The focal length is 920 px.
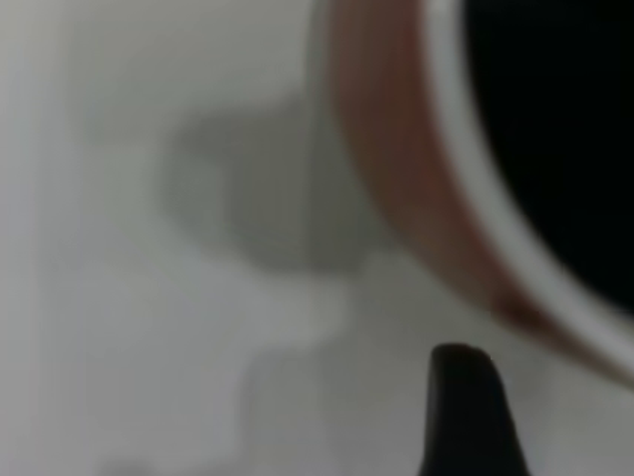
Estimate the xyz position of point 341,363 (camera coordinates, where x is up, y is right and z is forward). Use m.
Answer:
(-0.024, 0.005, 0.180)

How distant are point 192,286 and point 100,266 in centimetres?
1.8

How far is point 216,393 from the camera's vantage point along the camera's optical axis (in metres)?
0.181

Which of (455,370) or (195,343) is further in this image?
(195,343)

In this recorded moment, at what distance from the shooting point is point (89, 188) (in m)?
0.175

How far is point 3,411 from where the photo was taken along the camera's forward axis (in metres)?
0.181

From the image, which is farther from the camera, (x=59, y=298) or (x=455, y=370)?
(x=59, y=298)

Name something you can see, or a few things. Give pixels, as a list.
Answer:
- coffee [613, 55]
- red cup [394, 129]

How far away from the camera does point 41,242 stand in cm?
17.6

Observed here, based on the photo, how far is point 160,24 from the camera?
171mm

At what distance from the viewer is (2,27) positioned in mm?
171

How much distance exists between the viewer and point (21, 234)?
17.6 centimetres

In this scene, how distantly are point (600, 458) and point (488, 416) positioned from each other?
0.286 feet

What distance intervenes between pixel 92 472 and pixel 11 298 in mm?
37

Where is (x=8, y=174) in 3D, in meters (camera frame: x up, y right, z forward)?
(0.012, -0.058, 0.174)

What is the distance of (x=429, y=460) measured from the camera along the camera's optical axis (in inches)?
3.86

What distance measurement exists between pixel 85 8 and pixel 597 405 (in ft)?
0.402
